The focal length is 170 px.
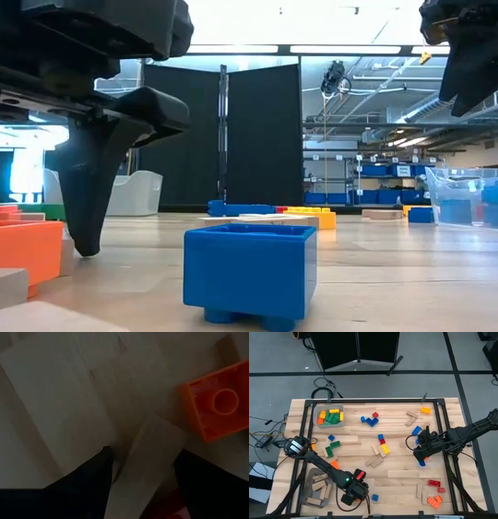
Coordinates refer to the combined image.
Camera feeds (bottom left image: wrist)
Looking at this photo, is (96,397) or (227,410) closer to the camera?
(227,410)

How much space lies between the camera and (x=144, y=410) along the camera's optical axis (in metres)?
0.10

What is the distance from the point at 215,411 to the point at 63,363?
0.294 ft

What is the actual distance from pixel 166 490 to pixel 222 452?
0.143ft

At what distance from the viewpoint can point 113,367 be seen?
10.1 cm

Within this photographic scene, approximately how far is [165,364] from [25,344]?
85mm

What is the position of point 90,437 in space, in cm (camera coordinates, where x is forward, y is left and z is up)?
(10.9, 2.2, -0.8)

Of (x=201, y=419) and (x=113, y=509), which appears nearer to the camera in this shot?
(x=201, y=419)

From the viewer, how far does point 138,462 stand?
0.10 metres

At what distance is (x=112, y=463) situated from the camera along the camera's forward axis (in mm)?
99

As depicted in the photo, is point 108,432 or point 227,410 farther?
point 108,432

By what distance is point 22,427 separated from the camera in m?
0.11

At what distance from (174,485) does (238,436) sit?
0.167 feet

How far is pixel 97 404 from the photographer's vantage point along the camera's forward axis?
106 mm

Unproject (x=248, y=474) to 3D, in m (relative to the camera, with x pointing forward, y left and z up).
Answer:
(0.105, -0.080, -0.031)

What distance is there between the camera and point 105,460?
0.08 meters

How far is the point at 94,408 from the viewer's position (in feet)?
0.35

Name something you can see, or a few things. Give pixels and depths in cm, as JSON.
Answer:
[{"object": "upturned orange brick", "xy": [225, 399], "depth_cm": 7.9}]
